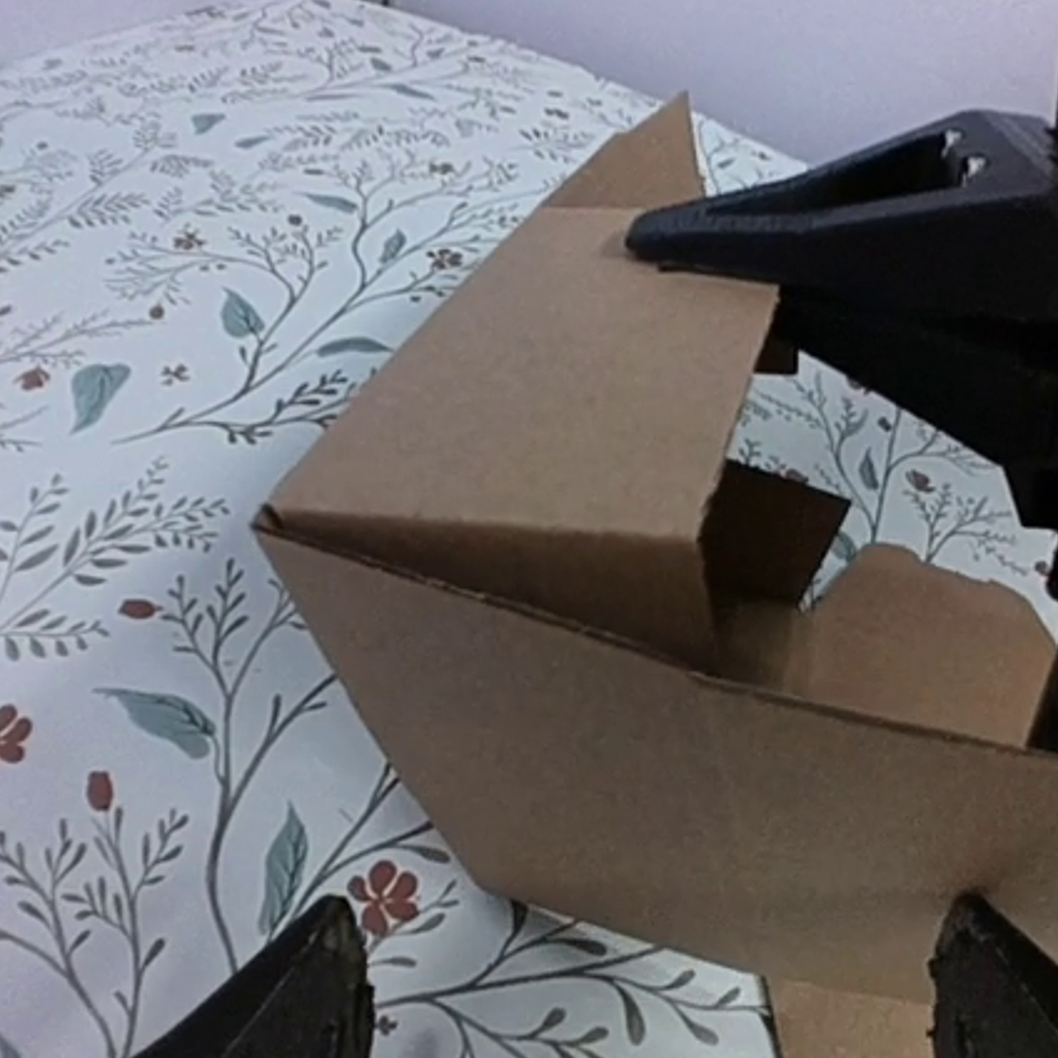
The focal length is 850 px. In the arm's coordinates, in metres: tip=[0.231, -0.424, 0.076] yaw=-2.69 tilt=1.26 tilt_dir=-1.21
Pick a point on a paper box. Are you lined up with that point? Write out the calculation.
Paper box: pixel (607, 580)
Where the gripper would land, going straight down: (546, 1052)
Error right in the picture ≈ -0.014 m, ignoring height (the point only appears right of the landing spot because of the viewpoint)
Error up in the picture ≈ 0.030 m
Picture right, in the arm's axes = (cos(yaw), sin(yaw)) = (cos(-2.69), sin(-2.69)) = (-0.900, -0.436)
Picture up, in the arm's axes = (-sin(yaw), cos(yaw)) = (0.436, -0.900)
Move = error right × picture right + error up × picture up = -0.014 × (-0.900, -0.436) + 0.030 × (0.436, -0.900) = (0.026, -0.021) m
Goal = tip + move = (0.231, -0.424) + (0.026, -0.021) = (0.257, -0.445) m
Length of the move = √(0.026² + (-0.021)²) = 0.033 m
Lined up (within 0.02 m)? 0.033 ≥ 0.02, so no
